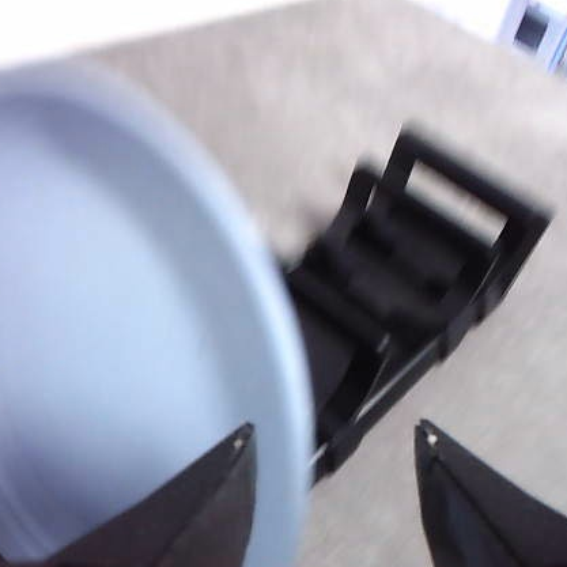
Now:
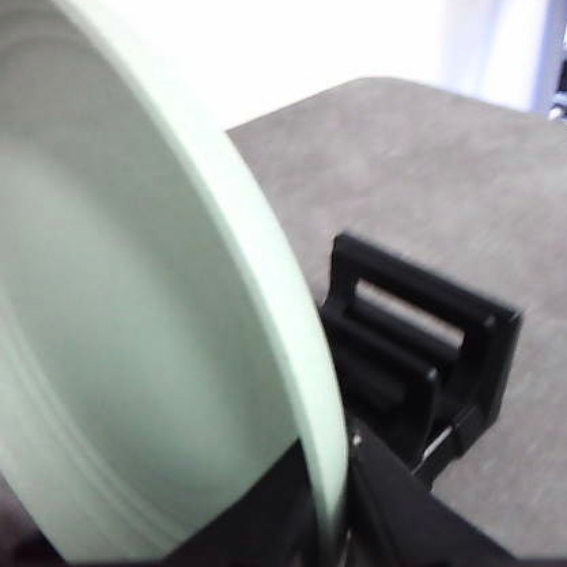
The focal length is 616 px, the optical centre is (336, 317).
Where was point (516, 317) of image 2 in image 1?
[549, 219]
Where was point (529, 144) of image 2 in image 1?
[519, 83]
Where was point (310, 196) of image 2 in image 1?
[336, 92]
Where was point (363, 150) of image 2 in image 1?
[378, 57]
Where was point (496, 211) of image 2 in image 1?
[495, 137]
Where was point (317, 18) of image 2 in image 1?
out of view
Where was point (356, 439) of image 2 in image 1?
on the gripper
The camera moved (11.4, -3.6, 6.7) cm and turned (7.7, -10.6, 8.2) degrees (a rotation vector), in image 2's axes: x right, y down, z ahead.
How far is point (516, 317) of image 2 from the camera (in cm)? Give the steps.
Match in image 1: (549, 219)
Lens distortion: small
With the camera's turn undone = (549, 219) rotated by (-7.7, 10.6, -8.2) degrees = (670, 258)
Disparity in x = 670 - 516 = 154 px
Pixels from centre = 670 - 336 = 334 px
Depth = (focal length · move right - pixels from centre · move ahead) / disparity = (616 · 11.4 - 334 · 6.7) / 154 = (7022.4 - 2237.8) / 154 = 4784.6 / 154 = 31.1 cm
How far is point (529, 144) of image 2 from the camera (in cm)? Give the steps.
Match in image 1: (519, 83)
Lens distortion: small
With the camera's turn undone = (519, 83) rotated by (-7.7, 10.6, -8.2) degrees = (608, 129)
Disparity in x = 608 - 529 = 79 px
Pixels from centre = 608 - 336 = 272 px
Depth = (focal length · move right - pixels from centre · move ahead) / disparity = (616 · 11.4 - 272 · 6.7) / 79 = (7022.4 - 1822.4) / 79 = 5200 / 79 = 65.8 cm
